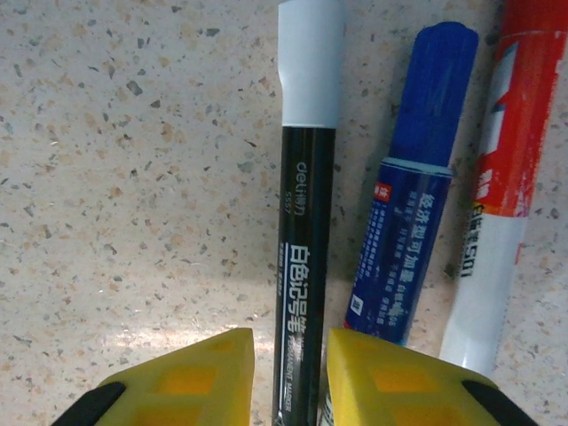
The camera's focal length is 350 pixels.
Q: Is it more than 0.17 m from the camera to the red pen at [506, 169]?
A: No.
Q: Is it more than 0.06 m from the camera to the black pen at [302, 267]?
A: Yes.
Q: Is it more than 0.044 m from the camera to the blue pen at [404, 240]?
A: Yes.
Q: Is it more than 0.05 m from the camera to the surface at [85, 188]?
A: Yes.
Q: Is it more than 0.069 m from the camera to the surface at [262, 143]?
A: Yes.
Q: Is it more than 0.06 m from the camera to the surface at [123, 245]?
A: Yes.
Q: Find the depth of the surface at [164, 395].
A: Around 0.06 m.
